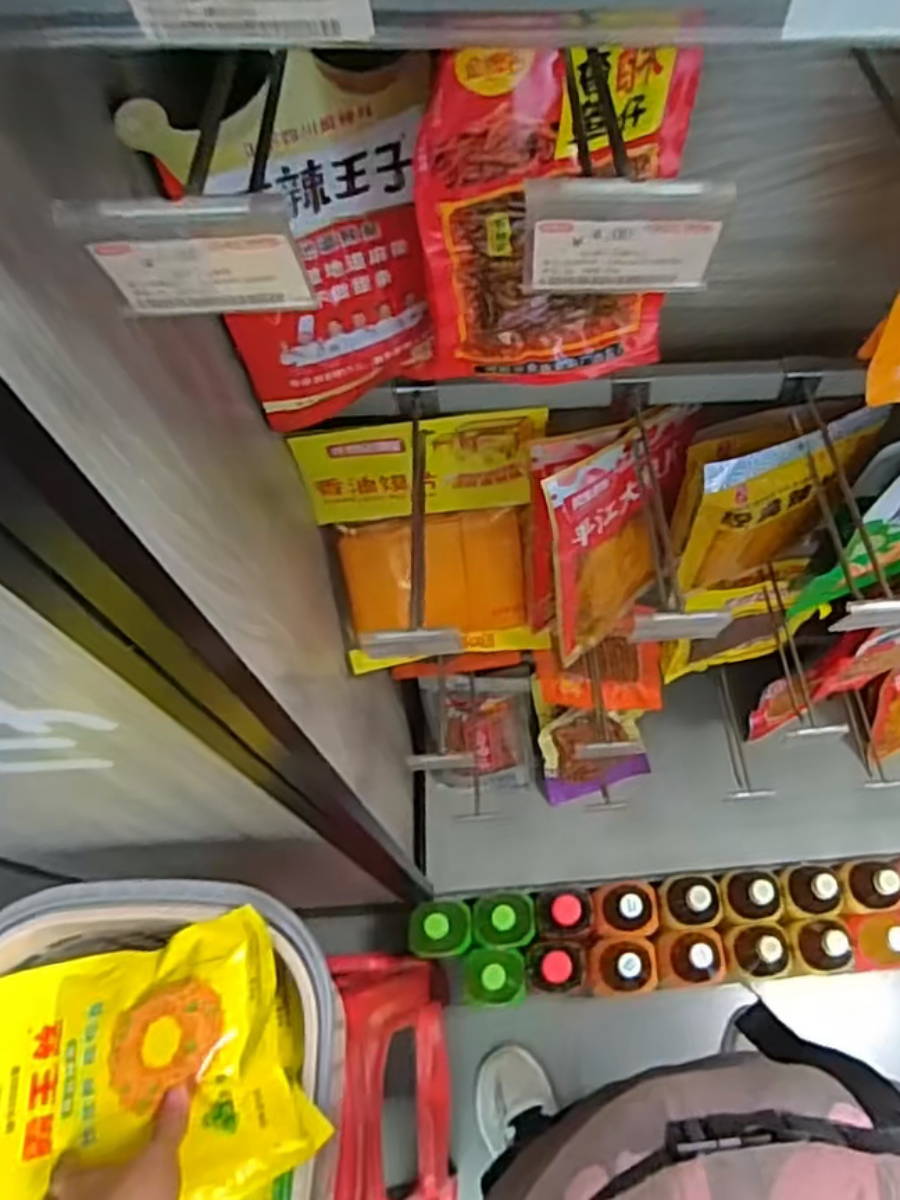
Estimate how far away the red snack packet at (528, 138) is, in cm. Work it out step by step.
Edge pixels: (558, 47), (558, 382)
Physical span ≈ 19.6 cm
Span in the image = 382 - 47 = 335 px
Focal length ≈ 810 px
Distance from the camera = focal length * physical span / span in the image = 810 * 19.6 / 335 = 47.4 cm
